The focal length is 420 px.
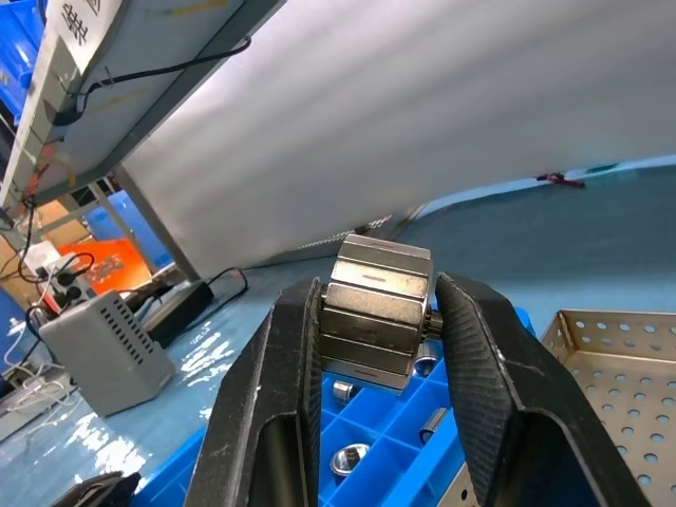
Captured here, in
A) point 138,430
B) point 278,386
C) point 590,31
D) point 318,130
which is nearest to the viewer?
point 278,386

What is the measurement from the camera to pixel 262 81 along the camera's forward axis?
0.76 metres

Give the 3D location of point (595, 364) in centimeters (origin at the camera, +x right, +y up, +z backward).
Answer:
(19.3, -8.1, -29.8)

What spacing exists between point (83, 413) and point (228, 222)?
0.51 meters

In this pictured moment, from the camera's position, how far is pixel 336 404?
357mm

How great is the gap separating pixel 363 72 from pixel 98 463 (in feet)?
2.20

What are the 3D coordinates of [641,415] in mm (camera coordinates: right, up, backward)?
(191, -99, -251)

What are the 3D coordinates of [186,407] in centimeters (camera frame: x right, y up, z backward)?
(-19.4, -20.7, -55.7)

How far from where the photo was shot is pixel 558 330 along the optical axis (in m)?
0.30

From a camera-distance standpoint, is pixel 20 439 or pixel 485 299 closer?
pixel 485 299

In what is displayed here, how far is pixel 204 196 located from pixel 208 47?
51.2cm

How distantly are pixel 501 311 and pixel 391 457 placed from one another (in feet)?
0.74

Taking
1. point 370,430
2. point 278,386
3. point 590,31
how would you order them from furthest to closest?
1. point 590,31
2. point 370,430
3. point 278,386

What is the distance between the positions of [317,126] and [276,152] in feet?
0.40

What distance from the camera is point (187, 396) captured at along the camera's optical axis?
58.4cm

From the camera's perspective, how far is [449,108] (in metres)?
0.62

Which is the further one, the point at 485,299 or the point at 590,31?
the point at 590,31

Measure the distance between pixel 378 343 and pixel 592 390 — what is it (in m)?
0.27

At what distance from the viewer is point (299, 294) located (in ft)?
0.29

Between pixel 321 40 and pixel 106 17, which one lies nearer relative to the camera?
pixel 106 17

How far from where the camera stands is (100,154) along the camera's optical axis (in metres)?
0.86

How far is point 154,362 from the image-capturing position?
2.189ft

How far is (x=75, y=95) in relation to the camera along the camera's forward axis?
47.3 cm
